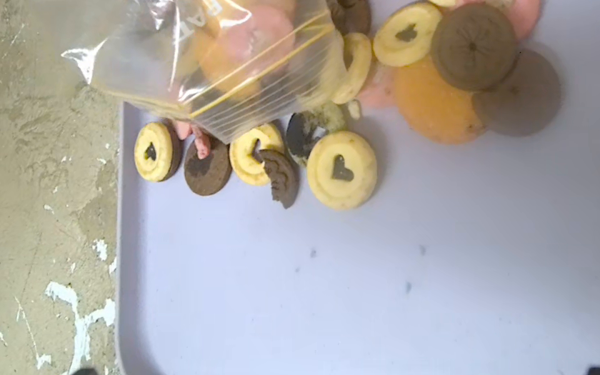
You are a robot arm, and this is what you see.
What is the true 3D distance from the spot at pixel x=203, y=330 to the spot at pixel x=489, y=201? (in mm) 151
How far off is the spot at pixel x=203, y=330 from whoever took this picture? (in mm) 251
Ranking the spot at pixel x=453, y=193 and the spot at pixel x=323, y=209 by distance from the camera, which comes out farther? spot at pixel x=323, y=209
